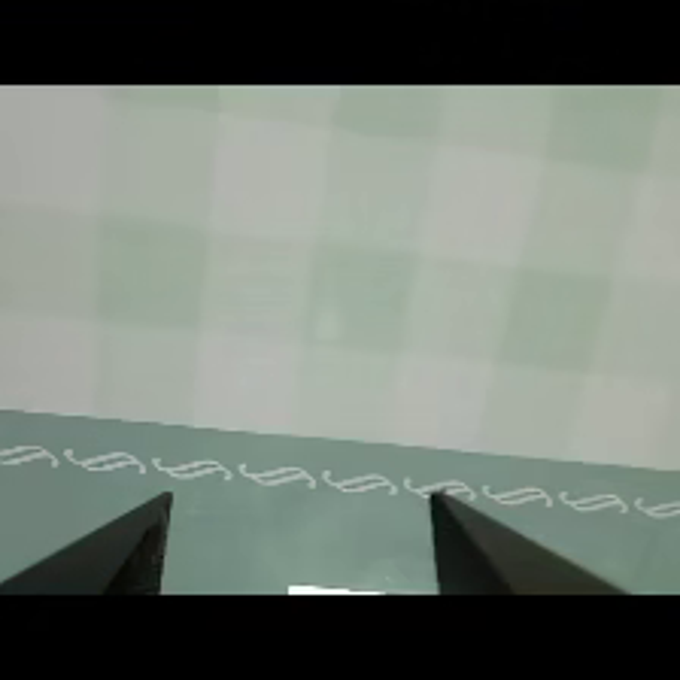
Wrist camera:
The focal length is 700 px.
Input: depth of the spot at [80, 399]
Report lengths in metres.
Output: 0.277 metres
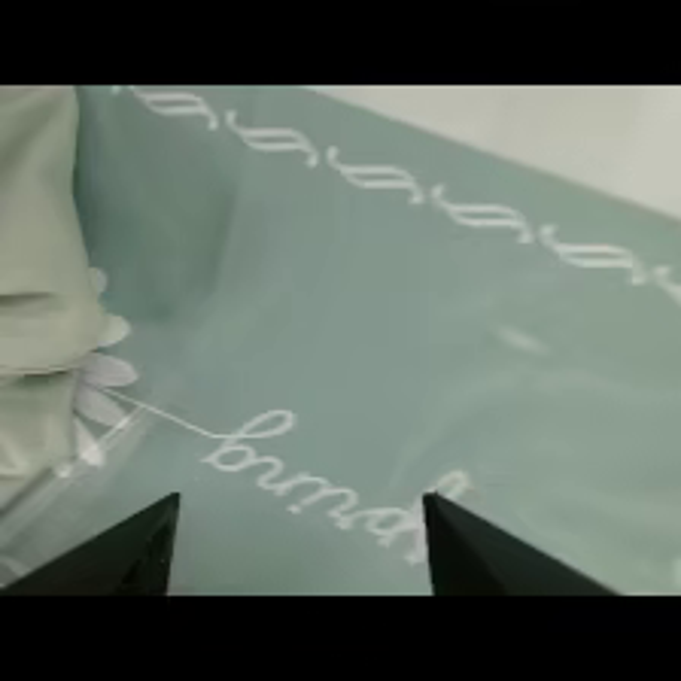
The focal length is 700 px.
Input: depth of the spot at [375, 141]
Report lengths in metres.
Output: 0.219 metres
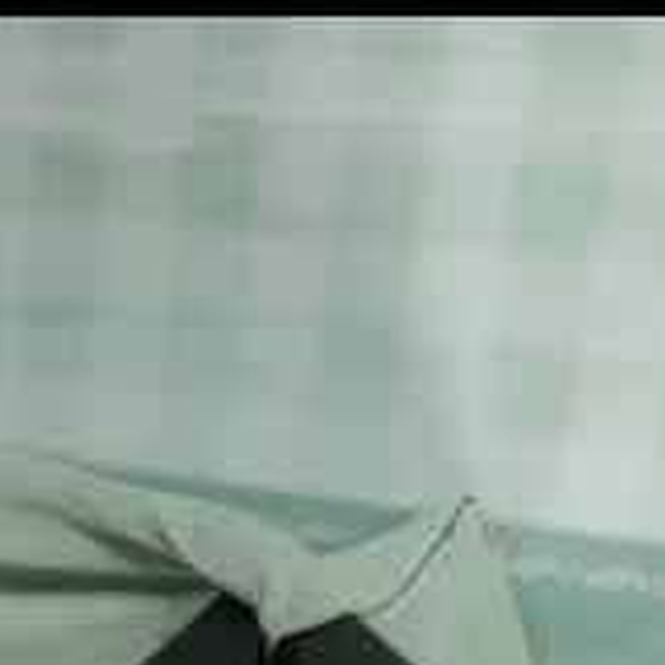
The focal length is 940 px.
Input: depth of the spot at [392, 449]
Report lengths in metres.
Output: 0.445 metres
